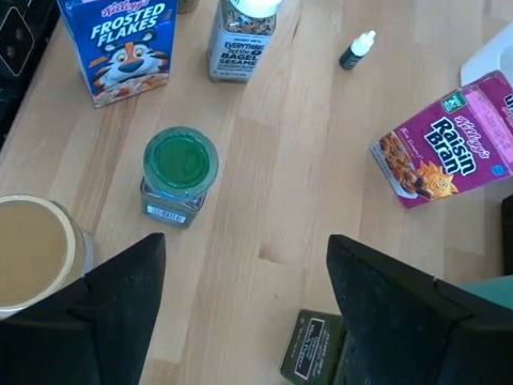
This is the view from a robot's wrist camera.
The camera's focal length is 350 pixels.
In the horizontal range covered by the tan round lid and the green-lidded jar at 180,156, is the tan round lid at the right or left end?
left

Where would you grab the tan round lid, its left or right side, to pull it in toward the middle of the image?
right

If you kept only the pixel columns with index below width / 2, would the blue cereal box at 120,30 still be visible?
yes

